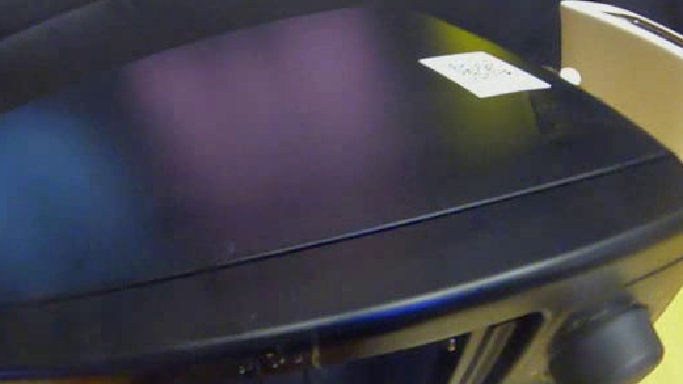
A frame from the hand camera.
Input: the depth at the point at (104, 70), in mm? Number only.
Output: 501
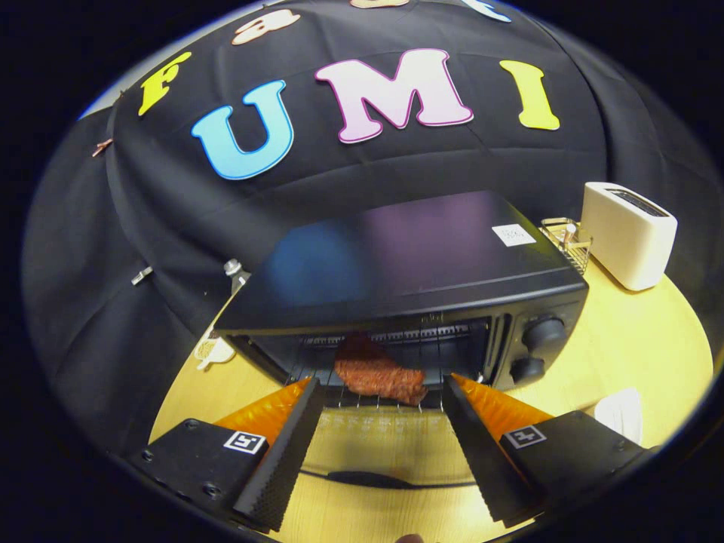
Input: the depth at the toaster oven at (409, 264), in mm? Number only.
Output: 188
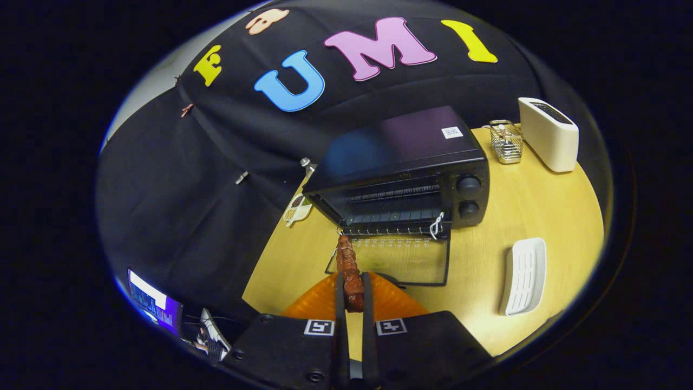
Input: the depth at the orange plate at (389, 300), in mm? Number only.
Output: 91
